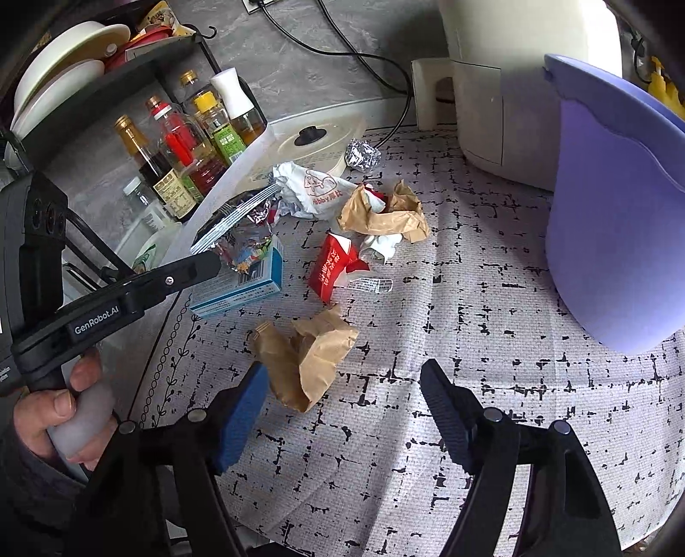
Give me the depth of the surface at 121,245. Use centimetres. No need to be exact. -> Approx. 38 cm.
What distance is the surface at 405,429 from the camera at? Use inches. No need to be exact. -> Approx. 6 in.
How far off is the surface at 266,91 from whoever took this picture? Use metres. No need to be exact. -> Approx. 0.39 m.
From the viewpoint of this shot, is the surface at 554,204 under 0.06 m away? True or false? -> False.
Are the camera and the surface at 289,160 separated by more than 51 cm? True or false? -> False.
